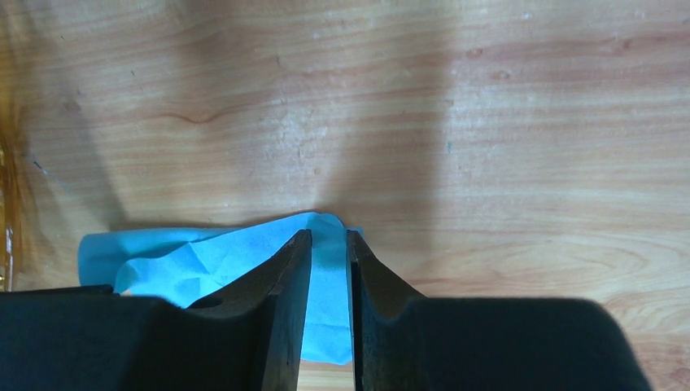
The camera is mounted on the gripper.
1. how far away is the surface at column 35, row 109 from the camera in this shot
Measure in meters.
0.153 meters
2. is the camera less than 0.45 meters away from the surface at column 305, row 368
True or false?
true
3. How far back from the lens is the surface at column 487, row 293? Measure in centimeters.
15.2 centimeters
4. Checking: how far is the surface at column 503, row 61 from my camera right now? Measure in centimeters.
11.3 centimeters
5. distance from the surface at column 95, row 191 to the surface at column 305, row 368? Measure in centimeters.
14.3 centimeters
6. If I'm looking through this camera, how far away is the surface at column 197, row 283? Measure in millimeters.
174 millimeters
